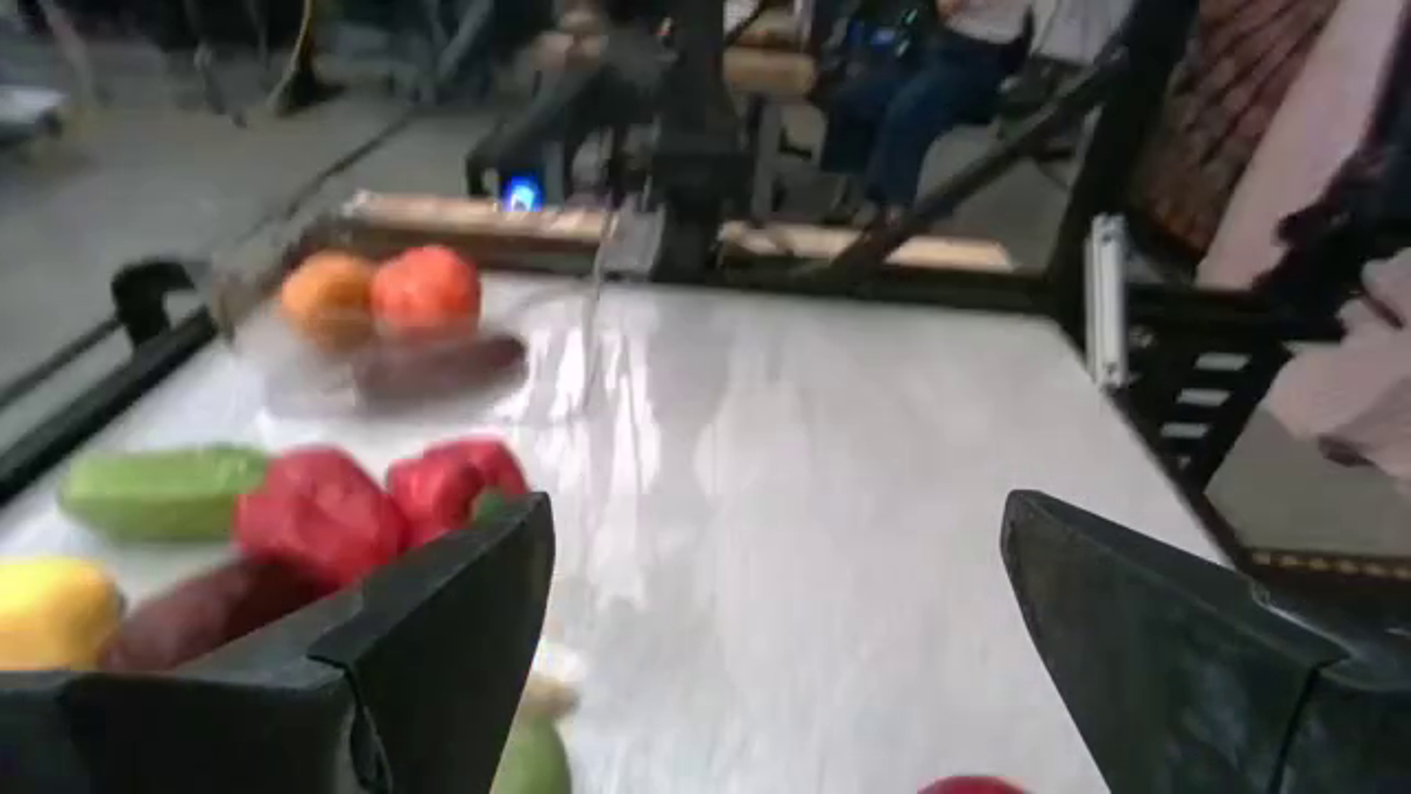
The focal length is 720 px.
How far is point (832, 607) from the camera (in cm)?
38.9
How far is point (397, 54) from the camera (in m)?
4.08
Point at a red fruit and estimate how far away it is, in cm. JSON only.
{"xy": [428, 279], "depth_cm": 53.8}
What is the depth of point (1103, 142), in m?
0.61
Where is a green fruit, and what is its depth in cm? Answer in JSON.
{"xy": [144, 495], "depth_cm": 37.1}
